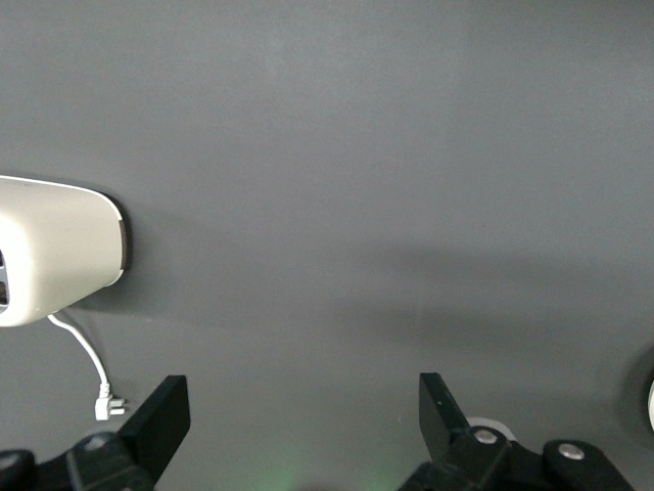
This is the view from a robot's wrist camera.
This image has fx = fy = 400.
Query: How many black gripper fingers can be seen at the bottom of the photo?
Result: Two black gripper fingers can be seen.
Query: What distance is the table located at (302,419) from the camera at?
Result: 0.59 m.
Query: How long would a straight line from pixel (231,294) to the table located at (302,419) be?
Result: 0.22 m.
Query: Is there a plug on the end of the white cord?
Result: Yes, there is.
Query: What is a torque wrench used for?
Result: It is used to tighten a bolt or nut to a set amount of turning force.
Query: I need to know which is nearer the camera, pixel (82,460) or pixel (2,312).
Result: Pixel (82,460).
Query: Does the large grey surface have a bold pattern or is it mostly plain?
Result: The grey surface is mostly plain, with some soft shadows on it.
